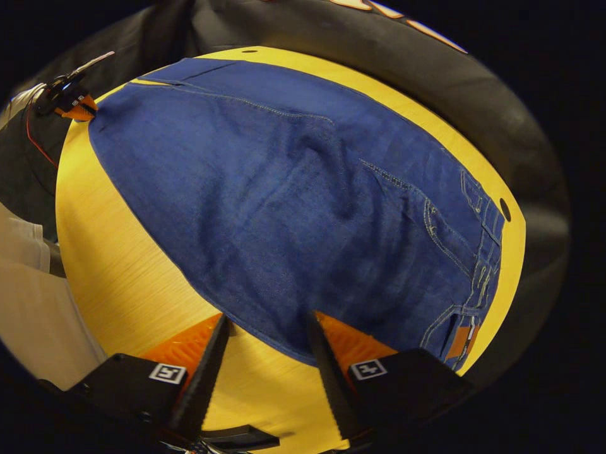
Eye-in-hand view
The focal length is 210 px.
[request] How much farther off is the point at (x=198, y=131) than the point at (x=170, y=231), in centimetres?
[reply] 3.3 cm.
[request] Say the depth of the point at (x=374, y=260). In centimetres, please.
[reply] 15.4 cm.
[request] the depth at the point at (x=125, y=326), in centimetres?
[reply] 10.5 cm.
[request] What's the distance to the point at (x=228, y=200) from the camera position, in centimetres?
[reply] 15.0 cm.
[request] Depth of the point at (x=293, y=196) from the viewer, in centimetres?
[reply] 15.6 cm.
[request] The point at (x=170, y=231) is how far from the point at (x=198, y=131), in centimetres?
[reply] 12.4 cm.
